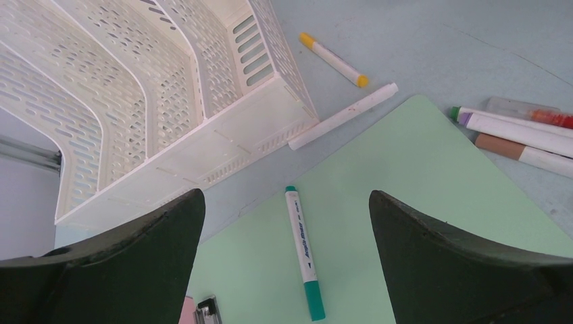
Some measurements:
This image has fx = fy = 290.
**Question:** Lateral shift needed to align the end effector with the white marker near [359, 79]? A rough figure will do. Say it as you would aloud.
**Answer:** Right by eight centimetres.

**Question:** How far sideways must you move the gripper to be aligned with the green sheet near [412, 158]? A rough figure will do. Say it as you would aloud.
**Answer:** Right by eleven centimetres.

**Question:** How far to go forward till I'm level with the white marker near [359, 79]? A rough figure will do. Say it as you would aloud.
**Answer:** Eighteen centimetres.

**Question:** Question for the scene: gripper goes 17 centimetres ahead in its facing direction — is the green sheet near [412, 158] still beyond it?
**Answer:** No.

